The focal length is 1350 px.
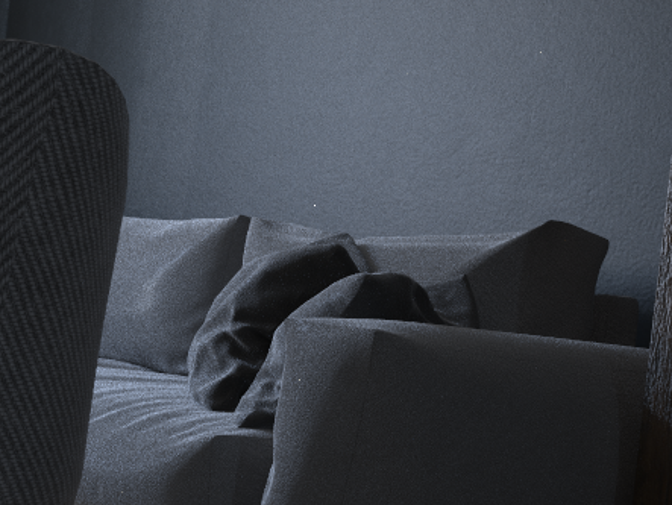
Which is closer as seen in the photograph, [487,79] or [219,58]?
[487,79]

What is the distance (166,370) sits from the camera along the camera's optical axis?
10.1ft

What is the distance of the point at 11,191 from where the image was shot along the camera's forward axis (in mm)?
1175

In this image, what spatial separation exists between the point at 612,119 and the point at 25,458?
65.2 inches

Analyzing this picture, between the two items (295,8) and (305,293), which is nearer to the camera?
(305,293)

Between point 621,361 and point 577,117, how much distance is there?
724 mm

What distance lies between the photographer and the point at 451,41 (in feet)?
9.81

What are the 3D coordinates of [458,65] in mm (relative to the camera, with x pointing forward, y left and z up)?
(2964, -260, 401)

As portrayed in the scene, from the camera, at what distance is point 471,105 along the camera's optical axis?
2921mm

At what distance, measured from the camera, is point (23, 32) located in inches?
186

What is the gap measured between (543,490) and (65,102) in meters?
1.00

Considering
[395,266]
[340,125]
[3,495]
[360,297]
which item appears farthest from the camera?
[340,125]

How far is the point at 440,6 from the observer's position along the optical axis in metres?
3.03

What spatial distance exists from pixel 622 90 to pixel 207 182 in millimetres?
1391

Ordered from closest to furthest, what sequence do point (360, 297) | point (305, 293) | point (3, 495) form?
point (3, 495) → point (360, 297) → point (305, 293)

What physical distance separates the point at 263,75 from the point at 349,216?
555mm

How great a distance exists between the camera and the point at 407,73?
3.09 metres

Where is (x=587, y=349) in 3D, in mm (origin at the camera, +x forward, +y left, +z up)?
(2090, -376, -147)

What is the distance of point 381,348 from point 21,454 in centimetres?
61

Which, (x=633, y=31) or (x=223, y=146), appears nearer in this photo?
(x=633, y=31)

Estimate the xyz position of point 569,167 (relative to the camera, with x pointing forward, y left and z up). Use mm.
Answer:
(2690, -448, 164)

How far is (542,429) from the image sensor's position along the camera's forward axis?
6.24 feet

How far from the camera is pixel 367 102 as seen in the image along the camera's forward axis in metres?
3.19
